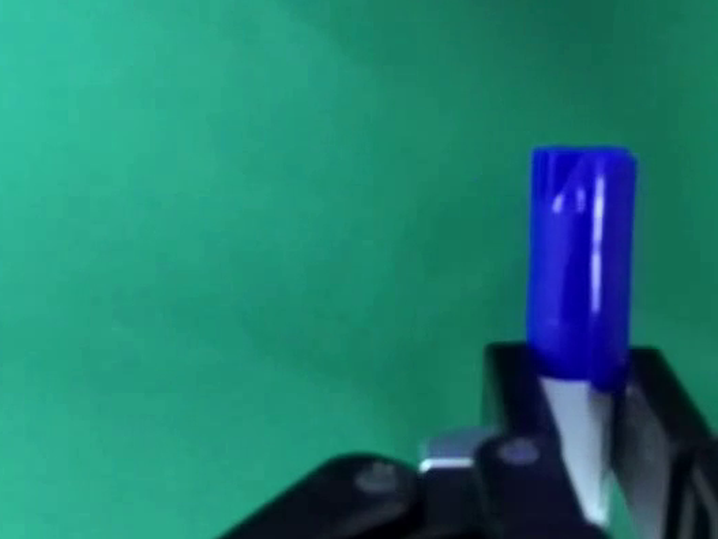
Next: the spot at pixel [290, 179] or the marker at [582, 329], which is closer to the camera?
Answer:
marker at [582, 329]
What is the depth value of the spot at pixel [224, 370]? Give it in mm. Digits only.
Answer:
267
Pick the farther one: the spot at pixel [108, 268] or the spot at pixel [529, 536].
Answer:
spot at pixel [108, 268]
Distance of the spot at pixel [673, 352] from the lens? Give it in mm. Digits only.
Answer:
282
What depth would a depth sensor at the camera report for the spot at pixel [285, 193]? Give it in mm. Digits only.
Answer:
283
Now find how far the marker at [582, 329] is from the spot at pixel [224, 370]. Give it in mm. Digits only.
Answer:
131
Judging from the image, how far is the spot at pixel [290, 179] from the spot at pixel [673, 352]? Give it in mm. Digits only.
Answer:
120
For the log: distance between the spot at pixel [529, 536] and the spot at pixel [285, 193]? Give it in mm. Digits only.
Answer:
191
